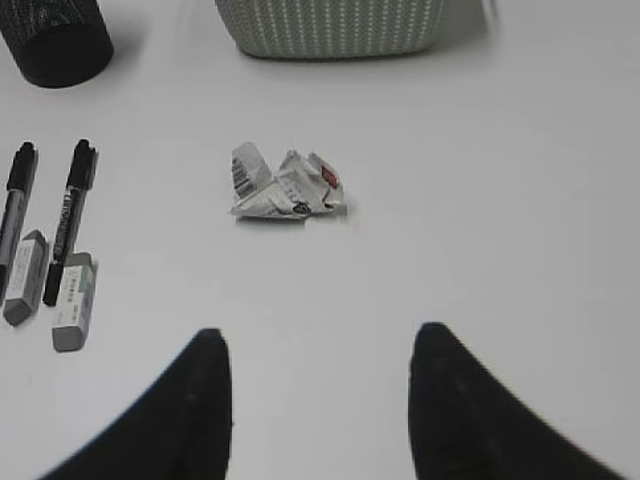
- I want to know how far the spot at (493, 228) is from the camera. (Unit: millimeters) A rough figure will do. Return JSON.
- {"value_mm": 402}
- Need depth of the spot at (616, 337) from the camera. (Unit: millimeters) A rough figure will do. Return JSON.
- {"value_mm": 352}
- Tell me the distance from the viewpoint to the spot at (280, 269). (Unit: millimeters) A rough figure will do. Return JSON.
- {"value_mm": 394}
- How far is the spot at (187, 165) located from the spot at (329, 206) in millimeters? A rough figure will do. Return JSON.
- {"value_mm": 110}
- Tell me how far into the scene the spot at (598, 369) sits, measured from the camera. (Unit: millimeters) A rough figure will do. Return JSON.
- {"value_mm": 342}
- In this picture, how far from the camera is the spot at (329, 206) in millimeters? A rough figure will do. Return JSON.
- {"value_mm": 409}
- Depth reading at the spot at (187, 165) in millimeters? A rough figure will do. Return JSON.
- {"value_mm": 451}
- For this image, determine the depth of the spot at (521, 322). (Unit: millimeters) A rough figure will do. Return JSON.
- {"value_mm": 361}
